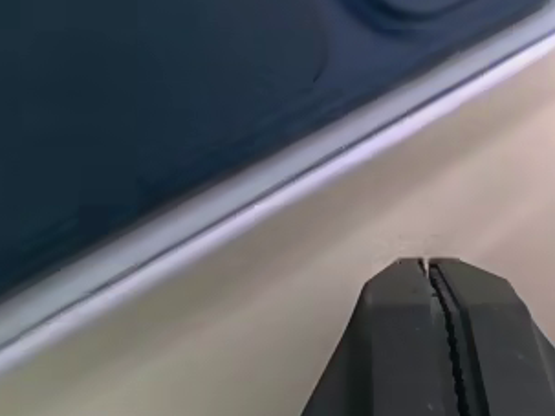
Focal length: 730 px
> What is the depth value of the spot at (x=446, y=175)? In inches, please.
5
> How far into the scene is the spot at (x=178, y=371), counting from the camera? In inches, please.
4
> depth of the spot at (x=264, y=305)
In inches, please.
4
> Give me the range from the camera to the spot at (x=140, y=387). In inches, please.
4
